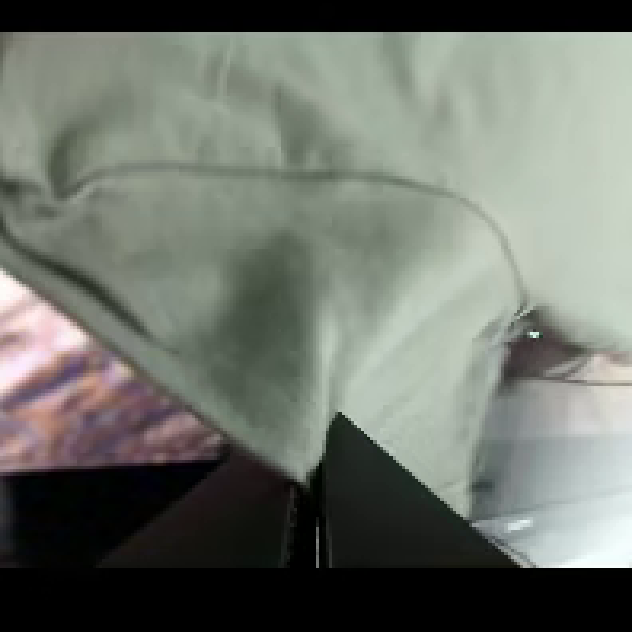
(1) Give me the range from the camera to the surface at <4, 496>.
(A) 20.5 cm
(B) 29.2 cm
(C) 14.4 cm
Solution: (A) 20.5 cm
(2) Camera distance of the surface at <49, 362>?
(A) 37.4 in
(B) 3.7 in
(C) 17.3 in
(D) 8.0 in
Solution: (D) 8.0 in
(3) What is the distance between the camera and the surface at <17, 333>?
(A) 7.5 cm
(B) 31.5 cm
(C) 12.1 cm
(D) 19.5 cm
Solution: (D) 19.5 cm
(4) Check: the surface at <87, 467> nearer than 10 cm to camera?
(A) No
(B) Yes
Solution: (A) No
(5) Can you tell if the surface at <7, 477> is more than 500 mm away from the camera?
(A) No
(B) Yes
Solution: (A) No
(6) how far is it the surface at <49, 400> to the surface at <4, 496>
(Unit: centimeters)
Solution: 2.8 cm
